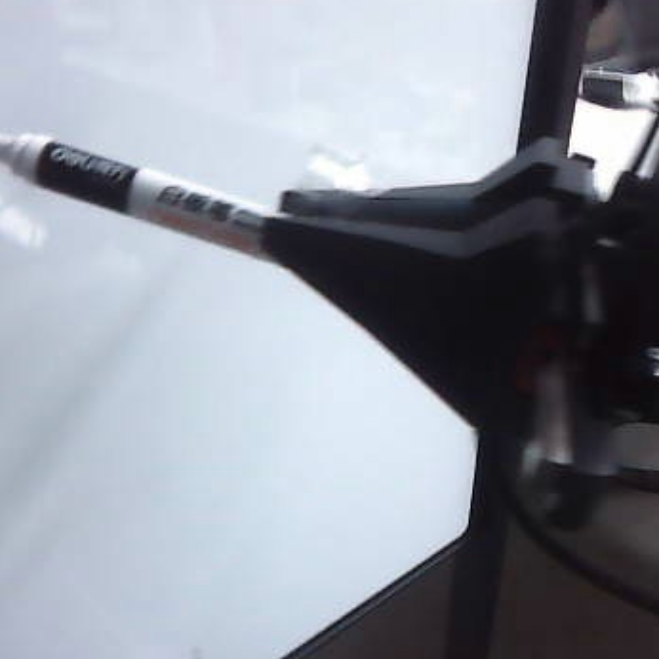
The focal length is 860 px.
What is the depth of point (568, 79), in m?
0.532
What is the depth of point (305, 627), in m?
0.622
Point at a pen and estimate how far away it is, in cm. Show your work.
Location: (145, 195)
Endpoints: (103, 207), (117, 163)
Span in the image = sqrt((117 - 103)^2 + (207 - 163)^2) = 46 px
Actual span ≈ 1.3 cm
Distance from the camera = focal length * actual span / span in the image = 860 * 1.3 / 46 = 24.3 cm
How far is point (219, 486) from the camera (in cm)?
49.7
